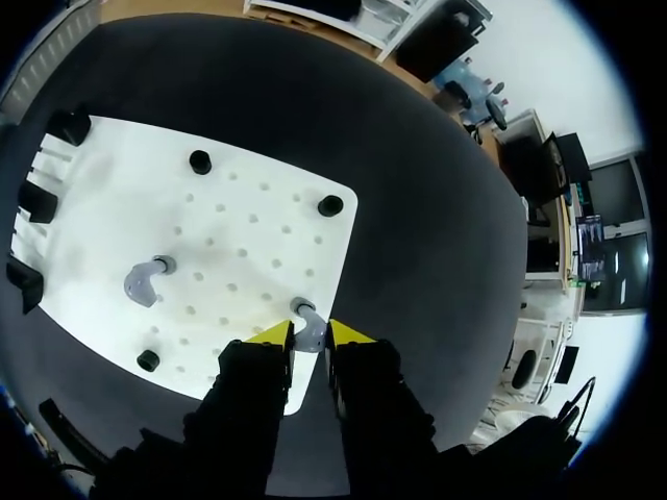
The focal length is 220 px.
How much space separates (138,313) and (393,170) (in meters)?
0.21

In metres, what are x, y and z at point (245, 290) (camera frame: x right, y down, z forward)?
(-0.040, 0.026, 0.115)

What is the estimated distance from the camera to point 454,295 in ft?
0.59

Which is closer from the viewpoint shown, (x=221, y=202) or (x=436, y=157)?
(x=221, y=202)

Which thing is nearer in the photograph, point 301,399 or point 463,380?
point 301,399

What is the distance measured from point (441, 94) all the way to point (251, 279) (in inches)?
77.09

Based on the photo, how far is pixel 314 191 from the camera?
0.438ft

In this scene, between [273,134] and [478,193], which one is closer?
[273,134]

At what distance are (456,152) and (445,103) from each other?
1677 millimetres

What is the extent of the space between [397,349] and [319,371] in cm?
6.6

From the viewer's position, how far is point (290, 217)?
0.13 meters

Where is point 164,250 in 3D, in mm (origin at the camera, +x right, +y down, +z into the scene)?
(-86, 4, 101)

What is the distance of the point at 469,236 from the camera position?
19.4 centimetres

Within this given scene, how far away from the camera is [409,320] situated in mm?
157

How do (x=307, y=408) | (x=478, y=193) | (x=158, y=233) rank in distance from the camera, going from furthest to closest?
(x=478, y=193), (x=307, y=408), (x=158, y=233)

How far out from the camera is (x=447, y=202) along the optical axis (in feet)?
0.61

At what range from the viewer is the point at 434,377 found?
166mm

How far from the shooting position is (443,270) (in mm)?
175

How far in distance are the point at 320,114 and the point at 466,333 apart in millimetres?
256

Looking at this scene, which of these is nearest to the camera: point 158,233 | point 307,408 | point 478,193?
point 158,233

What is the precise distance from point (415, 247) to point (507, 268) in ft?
0.68

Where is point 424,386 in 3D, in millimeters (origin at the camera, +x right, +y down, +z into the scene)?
(102, 139, 161)

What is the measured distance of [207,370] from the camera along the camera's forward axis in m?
0.10
